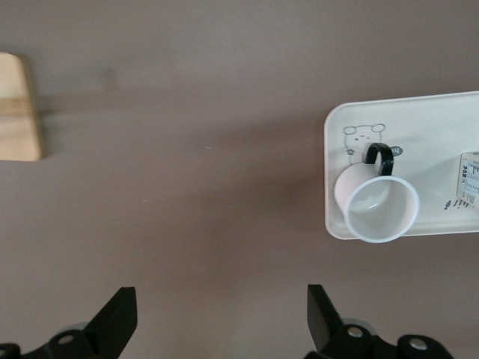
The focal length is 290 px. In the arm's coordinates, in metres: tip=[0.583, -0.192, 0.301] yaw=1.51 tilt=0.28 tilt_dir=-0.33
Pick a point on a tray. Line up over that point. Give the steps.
Tray: pixel (428, 131)
Spot straight below the gripper: (249, 154)
Gap right in the picture ≈ 0.262 m
Gap up in the picture ≈ 0.034 m
Picture right, in the arm's axes = (cos(yaw), sin(yaw)) = (cos(1.51), sin(1.51)) = (0.061, 0.998)
Picture up, in the arm's axes = (-sin(yaw), cos(yaw)) = (-0.998, 0.061)
Move = gap right × picture right + gap up × picture up = 0.262 × (0.061, 0.998) + 0.034 × (-0.998, 0.061) = (-0.018, 0.264) m
Goal = tip + move = (0.583, -0.192) + (-0.018, 0.264) = (0.565, 0.072) m
Length of the move = √((-0.018)² + 0.264²) = 0.265 m
Already lined up (within 0.02 m)? 0.265 ≥ 0.02, so no
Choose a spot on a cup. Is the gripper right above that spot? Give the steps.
Cup: pixel (378, 203)
Spot straight below the gripper: (249, 154)
Gap right in the picture ≈ 0.205 m
Gap up in the picture ≈ -0.081 m
Picture right, in the arm's axes = (cos(yaw), sin(yaw)) = (cos(1.51), sin(1.51)) = (0.061, 0.998)
Picture up, in the arm's axes = (-sin(yaw), cos(yaw)) = (-0.998, 0.061)
Move = gap right × picture right + gap up × picture up = 0.205 × (0.061, 0.998) + (-0.081) × (-0.998, 0.061) = (0.093, 0.200) m
Goal = tip + move = (0.583, -0.192) + (0.093, 0.200) = (0.676, 0.008) m
Length of the move = √(0.093² + 0.200²) = 0.221 m
Lined up (within 0.02 m)? 0.221 ≥ 0.02, so no
